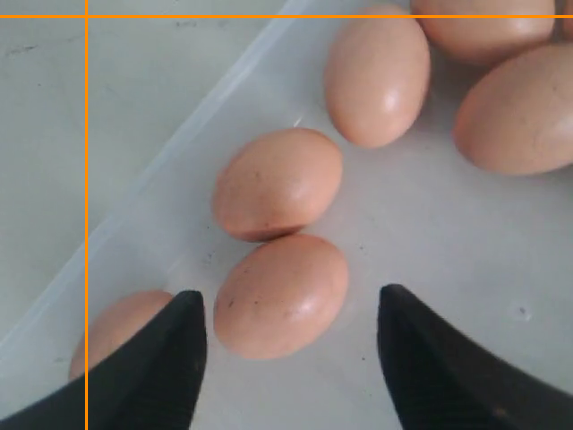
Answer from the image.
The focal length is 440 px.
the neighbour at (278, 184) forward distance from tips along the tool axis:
55 mm
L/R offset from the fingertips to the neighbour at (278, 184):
3 mm to the left
